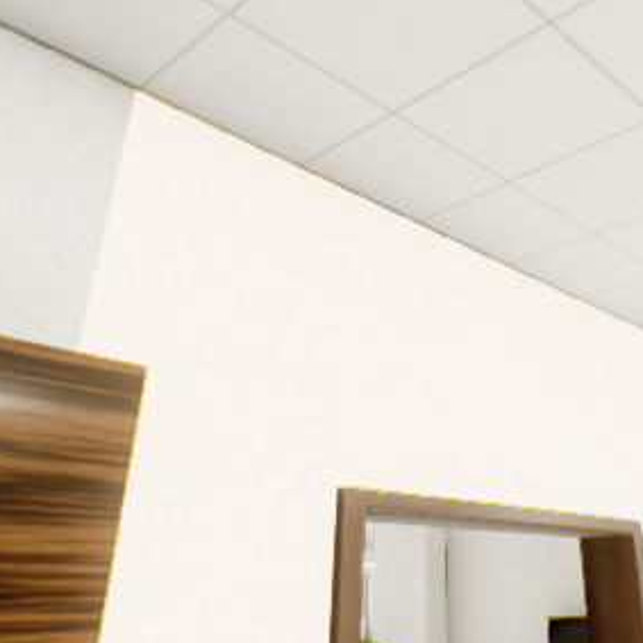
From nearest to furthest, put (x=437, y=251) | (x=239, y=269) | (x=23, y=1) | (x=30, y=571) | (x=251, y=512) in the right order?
(x=30, y=571) → (x=23, y=1) → (x=251, y=512) → (x=239, y=269) → (x=437, y=251)

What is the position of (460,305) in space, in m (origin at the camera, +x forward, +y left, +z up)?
(2.50, -0.49, 0.06)

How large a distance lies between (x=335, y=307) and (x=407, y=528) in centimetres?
868

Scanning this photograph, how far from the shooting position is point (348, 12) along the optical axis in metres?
1.52

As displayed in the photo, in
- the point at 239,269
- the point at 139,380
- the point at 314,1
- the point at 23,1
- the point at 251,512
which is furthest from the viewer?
the point at 239,269

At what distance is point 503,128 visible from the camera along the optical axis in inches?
74.2

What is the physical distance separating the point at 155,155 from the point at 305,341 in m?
0.62

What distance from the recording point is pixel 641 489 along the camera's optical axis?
3.00m

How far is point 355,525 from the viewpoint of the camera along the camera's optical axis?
1.98 m

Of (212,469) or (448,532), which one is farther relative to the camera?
(448,532)

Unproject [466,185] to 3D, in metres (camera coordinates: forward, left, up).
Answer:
(2.19, -0.46, 0.43)

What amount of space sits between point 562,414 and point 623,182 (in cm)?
101

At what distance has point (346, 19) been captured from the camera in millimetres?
1546

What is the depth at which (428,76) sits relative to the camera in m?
1.70

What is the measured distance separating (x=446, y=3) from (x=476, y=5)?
65mm

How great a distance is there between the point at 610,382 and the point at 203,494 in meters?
1.98

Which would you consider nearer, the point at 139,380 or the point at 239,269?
the point at 139,380

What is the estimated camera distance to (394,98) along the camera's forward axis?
1804 mm

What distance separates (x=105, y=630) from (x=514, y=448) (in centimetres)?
142

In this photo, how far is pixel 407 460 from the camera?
7.16 ft

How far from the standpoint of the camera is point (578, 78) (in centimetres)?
165

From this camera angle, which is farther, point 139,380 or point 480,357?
point 480,357

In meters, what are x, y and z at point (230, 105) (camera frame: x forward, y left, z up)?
(1.90, 0.23, 0.57)
